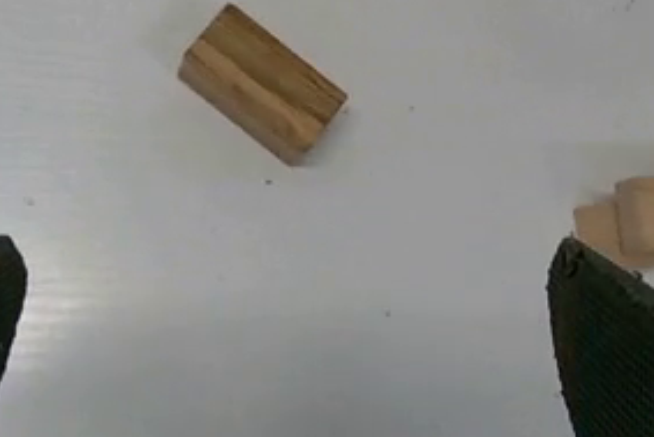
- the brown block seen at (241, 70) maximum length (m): 0.06
